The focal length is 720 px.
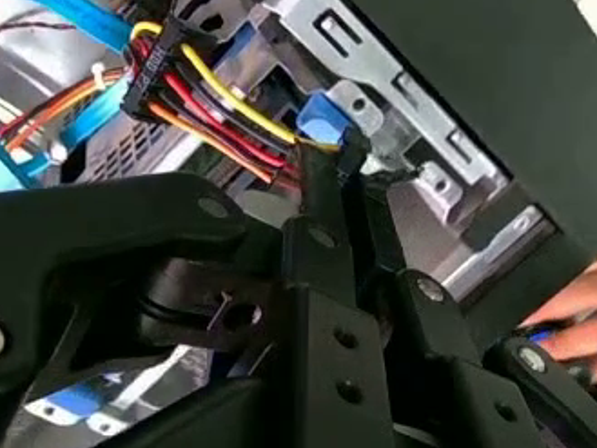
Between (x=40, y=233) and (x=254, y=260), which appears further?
(x=254, y=260)

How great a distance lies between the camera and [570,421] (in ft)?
0.356

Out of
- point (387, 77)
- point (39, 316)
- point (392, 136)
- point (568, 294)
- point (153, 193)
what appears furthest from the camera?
point (568, 294)

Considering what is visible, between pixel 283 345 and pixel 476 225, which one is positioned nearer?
pixel 283 345

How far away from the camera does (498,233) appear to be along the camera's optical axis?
0.198 m

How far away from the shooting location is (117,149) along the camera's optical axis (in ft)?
0.741

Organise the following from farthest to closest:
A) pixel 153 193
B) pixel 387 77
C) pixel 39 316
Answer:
pixel 387 77 → pixel 153 193 → pixel 39 316

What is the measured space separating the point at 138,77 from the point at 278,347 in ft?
0.296

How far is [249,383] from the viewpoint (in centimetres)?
8.7

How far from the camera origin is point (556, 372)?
0.394 ft

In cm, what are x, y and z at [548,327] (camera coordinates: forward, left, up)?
(43.5, -15.1, -6.3)

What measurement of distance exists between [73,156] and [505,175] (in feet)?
0.494

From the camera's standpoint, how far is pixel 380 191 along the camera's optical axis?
6.25 inches

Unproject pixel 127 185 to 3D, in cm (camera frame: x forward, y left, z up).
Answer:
(10.5, 2.5, 0.6)

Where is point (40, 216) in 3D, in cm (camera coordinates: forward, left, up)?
(8.9, 3.2, 0.1)

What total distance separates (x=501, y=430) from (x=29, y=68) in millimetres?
280

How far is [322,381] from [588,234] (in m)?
0.143

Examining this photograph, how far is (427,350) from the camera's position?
107 millimetres

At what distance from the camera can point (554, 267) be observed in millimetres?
204

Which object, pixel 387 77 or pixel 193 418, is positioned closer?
pixel 193 418

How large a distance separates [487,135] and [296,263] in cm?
8.4

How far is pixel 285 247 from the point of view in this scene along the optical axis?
11.8 centimetres

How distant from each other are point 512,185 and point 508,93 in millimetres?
30
